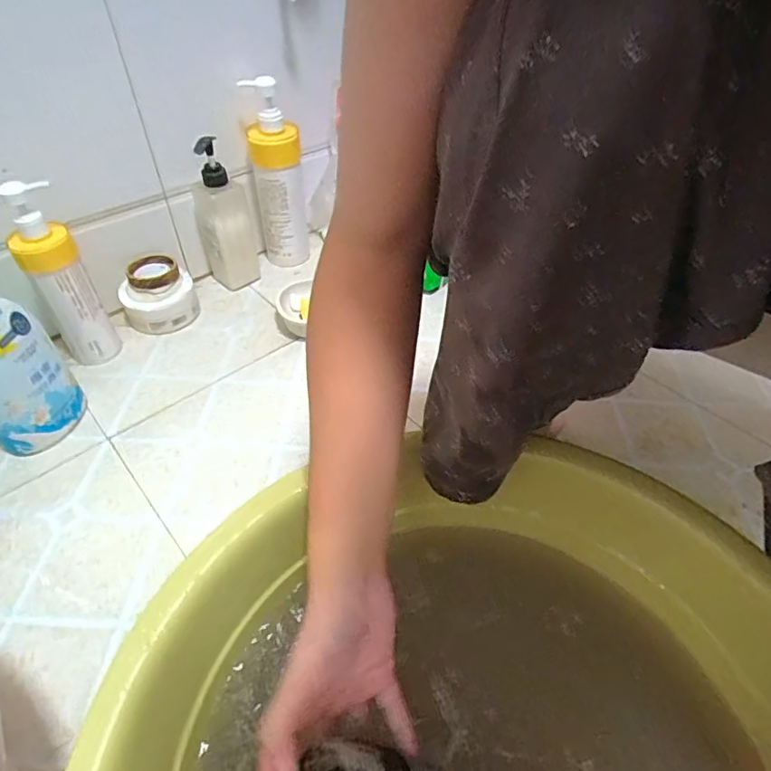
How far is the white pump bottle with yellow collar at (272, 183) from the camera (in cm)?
83.0
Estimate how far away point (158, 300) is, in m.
0.73
